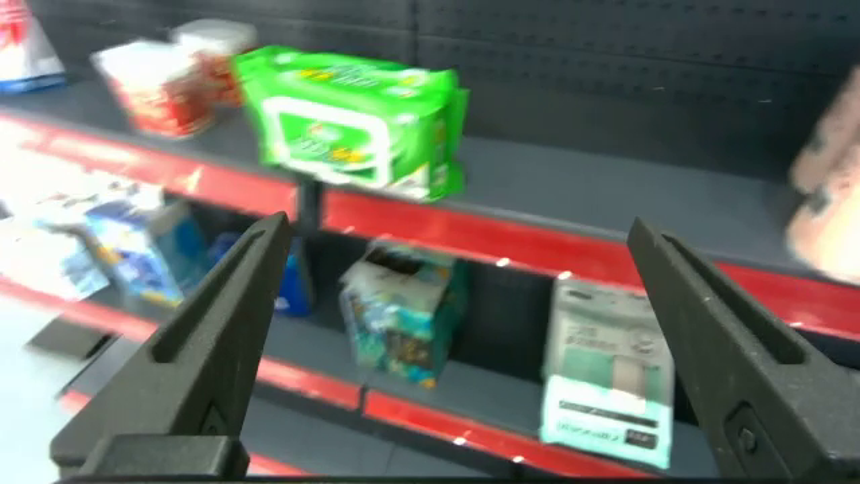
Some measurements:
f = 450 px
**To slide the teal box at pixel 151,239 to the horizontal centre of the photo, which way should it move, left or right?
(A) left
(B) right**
B

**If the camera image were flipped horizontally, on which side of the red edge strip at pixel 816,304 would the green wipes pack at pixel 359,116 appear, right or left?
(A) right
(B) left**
A

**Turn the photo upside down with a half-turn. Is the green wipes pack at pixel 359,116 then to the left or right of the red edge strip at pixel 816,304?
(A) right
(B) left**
A

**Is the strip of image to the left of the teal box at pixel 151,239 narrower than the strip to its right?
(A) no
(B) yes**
B

